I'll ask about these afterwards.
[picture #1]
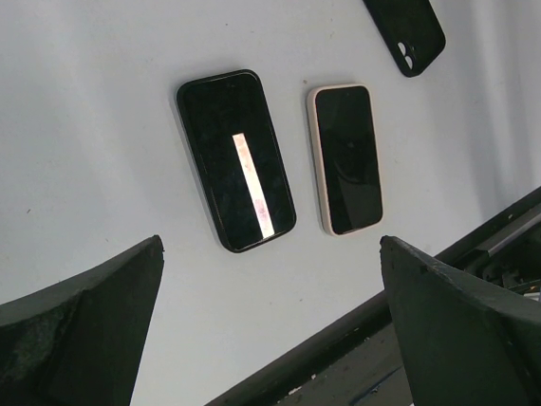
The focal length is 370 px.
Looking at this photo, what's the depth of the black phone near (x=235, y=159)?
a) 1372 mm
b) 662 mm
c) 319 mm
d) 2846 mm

c

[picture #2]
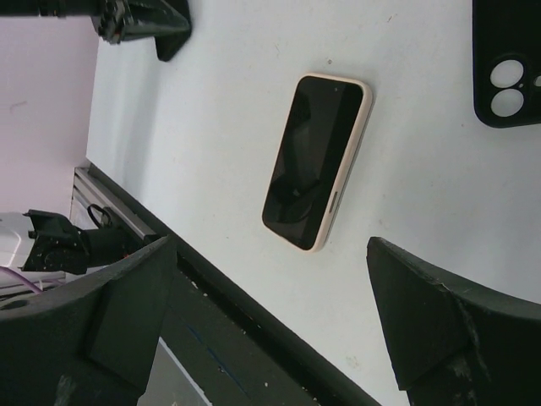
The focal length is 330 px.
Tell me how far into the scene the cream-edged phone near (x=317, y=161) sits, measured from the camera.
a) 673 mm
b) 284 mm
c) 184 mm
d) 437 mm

b

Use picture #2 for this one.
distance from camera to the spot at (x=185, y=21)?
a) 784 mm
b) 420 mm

b

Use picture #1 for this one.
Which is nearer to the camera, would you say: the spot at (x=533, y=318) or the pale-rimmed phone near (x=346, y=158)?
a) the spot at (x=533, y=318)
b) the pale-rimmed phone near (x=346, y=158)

a

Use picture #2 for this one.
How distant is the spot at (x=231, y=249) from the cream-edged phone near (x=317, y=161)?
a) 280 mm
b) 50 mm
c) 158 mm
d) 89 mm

c

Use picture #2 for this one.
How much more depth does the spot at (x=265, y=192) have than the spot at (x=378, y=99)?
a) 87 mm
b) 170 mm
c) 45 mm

a

